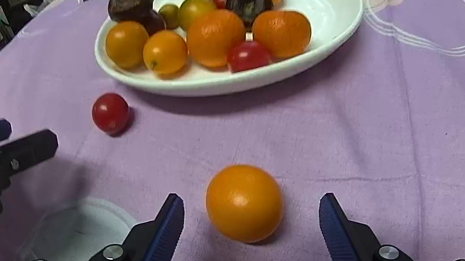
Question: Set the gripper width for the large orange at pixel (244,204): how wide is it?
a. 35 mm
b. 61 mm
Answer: a

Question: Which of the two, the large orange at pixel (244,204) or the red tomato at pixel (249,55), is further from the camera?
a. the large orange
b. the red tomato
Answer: b

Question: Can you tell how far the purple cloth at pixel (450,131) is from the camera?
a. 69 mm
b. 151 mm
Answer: b

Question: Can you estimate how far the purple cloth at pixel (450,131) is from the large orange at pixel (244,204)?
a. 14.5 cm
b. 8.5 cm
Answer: a

